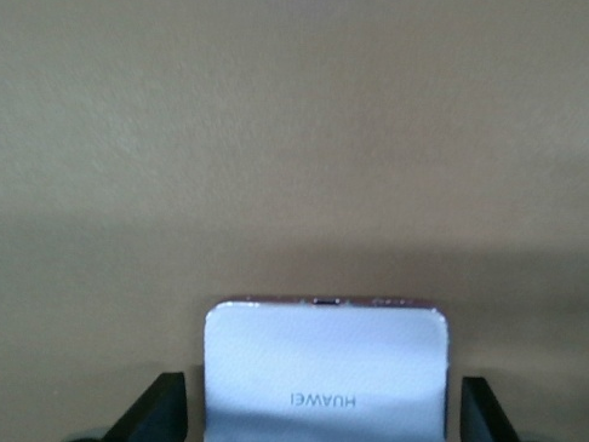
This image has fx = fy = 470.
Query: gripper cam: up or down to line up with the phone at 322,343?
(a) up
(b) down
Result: a
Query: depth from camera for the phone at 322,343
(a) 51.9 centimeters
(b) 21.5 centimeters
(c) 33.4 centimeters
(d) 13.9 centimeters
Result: d
